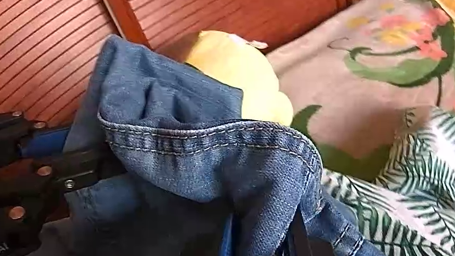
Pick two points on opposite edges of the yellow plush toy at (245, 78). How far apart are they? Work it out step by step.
Real size ≈ 21.3 cm
Edge pixels: (198, 34), (291, 120)
Size in pixels = √((291 − 198)² + (120 − 34)²) = 127 px
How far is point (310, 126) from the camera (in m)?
0.578
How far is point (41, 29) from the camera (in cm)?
49.2
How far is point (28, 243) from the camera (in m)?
0.098
